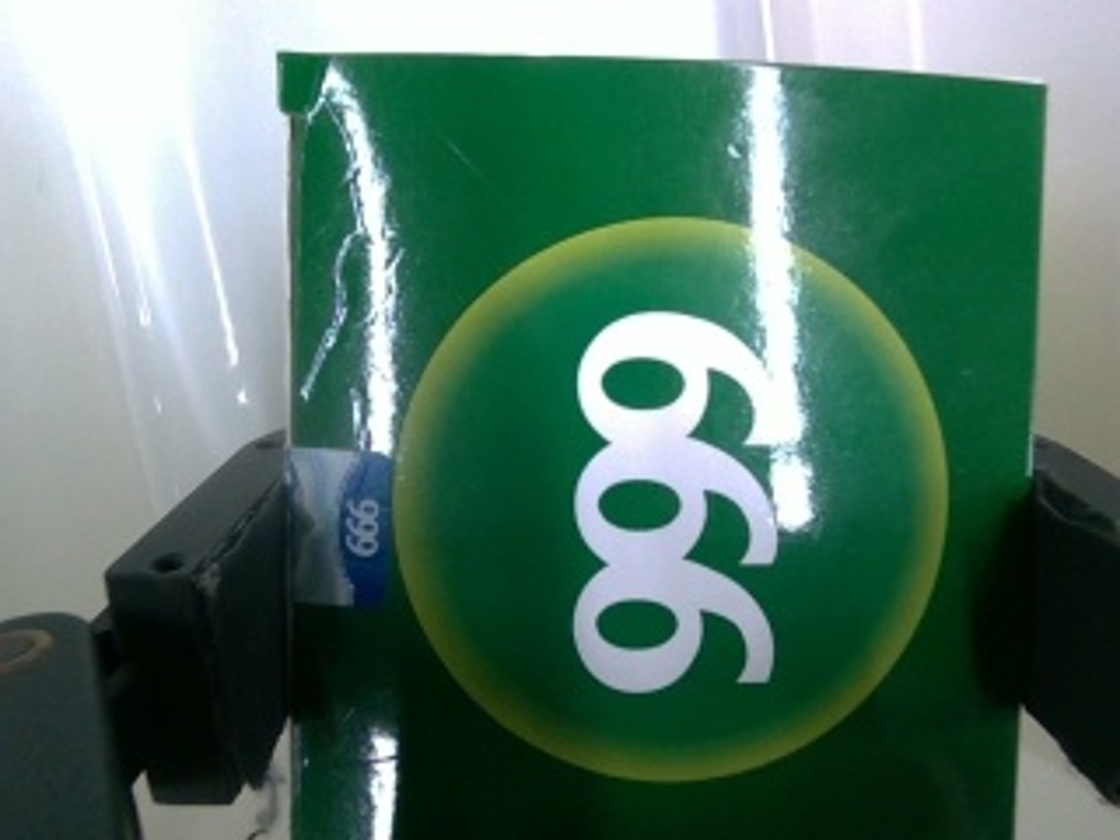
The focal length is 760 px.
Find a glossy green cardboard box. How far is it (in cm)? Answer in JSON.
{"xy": [666, 271], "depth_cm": 6.6}
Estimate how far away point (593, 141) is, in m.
0.065
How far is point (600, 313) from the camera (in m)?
0.066
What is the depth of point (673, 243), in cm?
6.6
